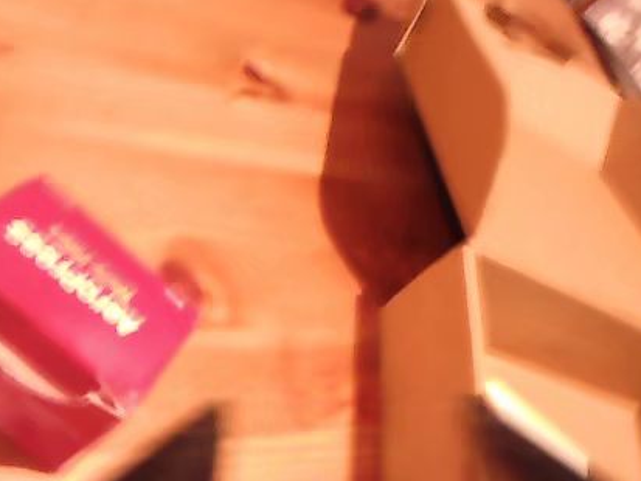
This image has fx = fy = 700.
1. between the surface at 72,365 and the surface at 371,404 which is further from camera
The surface at 371,404.
2. What distance separates the surface at 123,425 from the camera in inches?
9.9 in.
3. Which has more distance from the camera: the surface at 84,283 or the surface at 371,64?
The surface at 371,64.
4. What's the distance to the surface at 528,427 from the camera position in inches?
14.3 in.
5. At what distance from the camera does the surface at 610,118 appear in inches?
21.2 in.
6. Could you work out the distance between the surface at 528,427 and the surface at 371,404 in inches?
3.9 in.
